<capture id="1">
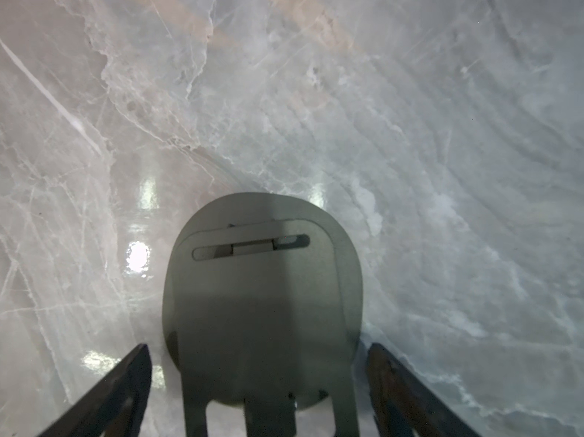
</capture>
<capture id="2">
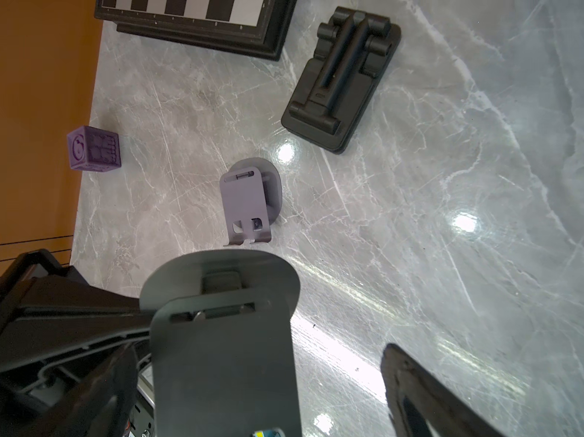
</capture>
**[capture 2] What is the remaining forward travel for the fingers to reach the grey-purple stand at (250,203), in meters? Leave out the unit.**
0.201

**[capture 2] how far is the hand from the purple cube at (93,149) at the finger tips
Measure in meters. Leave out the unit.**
0.424

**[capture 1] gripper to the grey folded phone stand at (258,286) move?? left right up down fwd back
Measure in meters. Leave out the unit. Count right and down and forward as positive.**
[-0.001, -0.026, +0.007]

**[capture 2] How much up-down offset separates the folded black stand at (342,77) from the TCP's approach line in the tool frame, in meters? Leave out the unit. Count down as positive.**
-0.092

